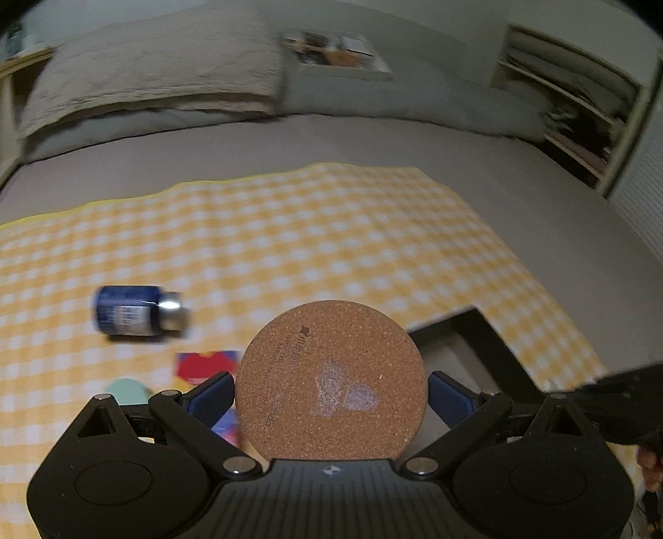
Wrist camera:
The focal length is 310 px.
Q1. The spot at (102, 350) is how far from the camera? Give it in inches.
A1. about 10.1 inches

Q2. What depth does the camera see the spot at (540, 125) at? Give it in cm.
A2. about 103.1 centimetres

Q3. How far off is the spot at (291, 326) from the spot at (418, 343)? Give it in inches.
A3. about 7.0 inches

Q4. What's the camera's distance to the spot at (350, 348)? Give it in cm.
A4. about 14.1 centimetres

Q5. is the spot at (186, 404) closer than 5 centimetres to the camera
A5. nope

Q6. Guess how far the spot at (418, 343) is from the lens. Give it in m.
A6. about 0.286 metres

